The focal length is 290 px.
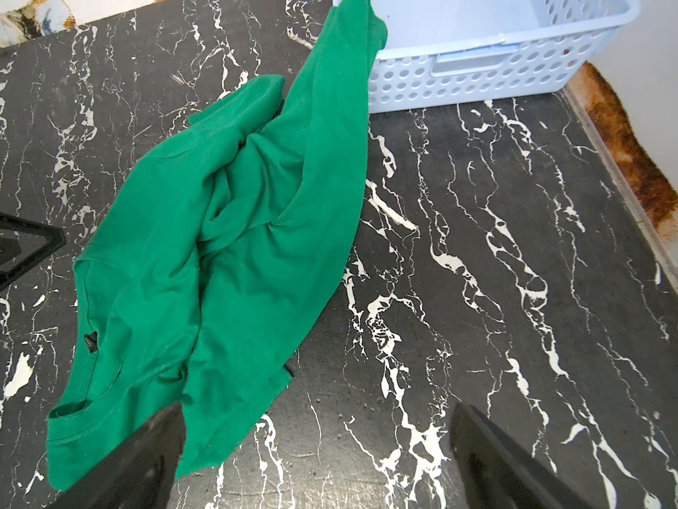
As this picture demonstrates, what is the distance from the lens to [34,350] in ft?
0.928

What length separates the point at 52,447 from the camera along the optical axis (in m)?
0.237

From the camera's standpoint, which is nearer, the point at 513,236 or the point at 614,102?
the point at 513,236

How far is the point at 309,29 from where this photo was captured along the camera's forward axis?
38.9cm

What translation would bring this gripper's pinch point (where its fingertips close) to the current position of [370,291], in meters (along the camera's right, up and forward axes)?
(0.037, 0.018, 0.192)

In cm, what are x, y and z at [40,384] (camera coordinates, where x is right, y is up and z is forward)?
(-31.4, -12.7, 27.3)

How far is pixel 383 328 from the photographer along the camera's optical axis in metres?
0.275

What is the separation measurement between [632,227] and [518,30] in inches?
9.70

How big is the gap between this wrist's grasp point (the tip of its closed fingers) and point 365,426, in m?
0.184

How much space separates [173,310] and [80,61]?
0.415 metres

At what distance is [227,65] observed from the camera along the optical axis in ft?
1.242

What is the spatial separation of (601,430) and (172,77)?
585 mm

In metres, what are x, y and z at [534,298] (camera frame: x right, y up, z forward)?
(0.179, -0.038, 0.276)

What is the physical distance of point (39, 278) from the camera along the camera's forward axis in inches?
12.04

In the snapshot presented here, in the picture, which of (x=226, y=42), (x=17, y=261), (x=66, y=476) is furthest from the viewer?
(x=226, y=42)

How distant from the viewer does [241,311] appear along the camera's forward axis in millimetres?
281

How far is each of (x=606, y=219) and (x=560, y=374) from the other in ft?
0.486

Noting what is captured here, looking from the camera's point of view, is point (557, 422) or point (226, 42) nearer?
point (557, 422)

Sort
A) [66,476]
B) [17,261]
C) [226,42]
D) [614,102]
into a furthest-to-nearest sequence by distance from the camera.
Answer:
1. [226,42]
2. [614,102]
3. [66,476]
4. [17,261]

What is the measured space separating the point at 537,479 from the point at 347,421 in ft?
0.688

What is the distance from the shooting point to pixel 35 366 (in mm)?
278

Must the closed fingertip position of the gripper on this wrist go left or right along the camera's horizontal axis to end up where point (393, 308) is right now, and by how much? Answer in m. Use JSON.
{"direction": "right", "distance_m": 0.058}

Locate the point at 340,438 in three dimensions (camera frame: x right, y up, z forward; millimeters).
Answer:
(1, -151, 250)

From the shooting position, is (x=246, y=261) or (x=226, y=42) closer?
(x=246, y=261)

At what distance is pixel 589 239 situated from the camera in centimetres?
29.0

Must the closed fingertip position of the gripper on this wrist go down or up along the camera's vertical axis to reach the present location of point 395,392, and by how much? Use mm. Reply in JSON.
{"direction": "down", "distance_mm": 64}

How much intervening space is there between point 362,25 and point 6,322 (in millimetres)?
474
